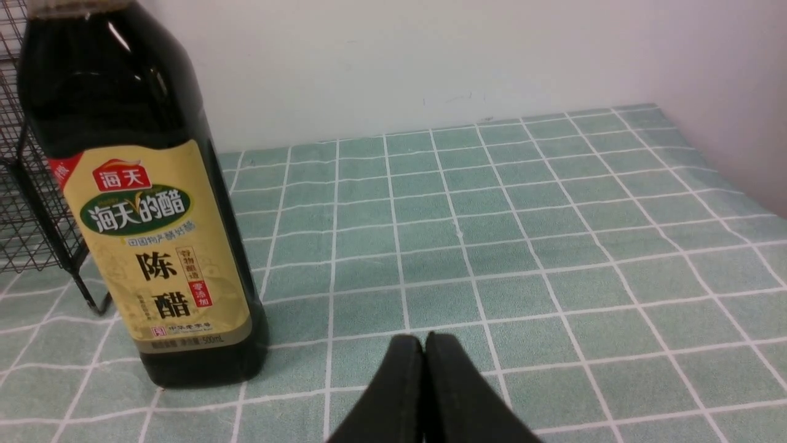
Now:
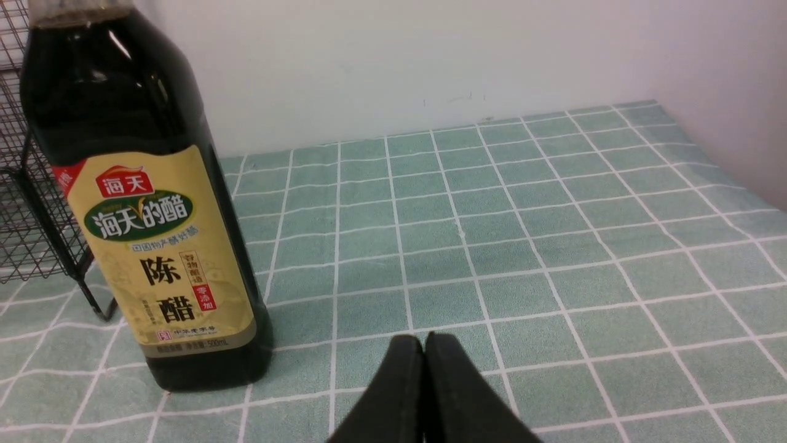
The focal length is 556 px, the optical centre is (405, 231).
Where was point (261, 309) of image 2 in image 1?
[256, 306]
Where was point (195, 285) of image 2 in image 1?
[191, 281]
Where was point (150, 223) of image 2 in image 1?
[146, 217]
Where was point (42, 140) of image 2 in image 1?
[38, 132]
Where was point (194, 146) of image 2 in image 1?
[192, 141]
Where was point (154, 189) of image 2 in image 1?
[151, 184]
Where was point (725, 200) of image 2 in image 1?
[723, 204]
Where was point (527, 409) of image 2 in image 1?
[522, 411]
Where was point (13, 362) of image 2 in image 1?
[6, 355]
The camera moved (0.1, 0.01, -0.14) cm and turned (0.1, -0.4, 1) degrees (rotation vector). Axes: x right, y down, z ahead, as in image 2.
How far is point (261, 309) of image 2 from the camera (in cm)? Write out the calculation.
In image 1: (256, 306)
Lens distortion: small
Without the rotation = (256, 306) rotated by (-0.1, 0.4, -1) degrees = (261, 309)
Shift in x = 261 - 261 = 0 px, too small to triangulate
Estimated depth ~ 30.4 cm
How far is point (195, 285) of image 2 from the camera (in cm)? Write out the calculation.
In image 1: (191, 281)
Lens distortion: small
Without the rotation = (191, 281) rotated by (-0.1, 0.4, -1) degrees = (196, 286)
Shift in x = 196 - 195 = 1 px, too small to triangulate
Estimated depth ~ 25.6 cm
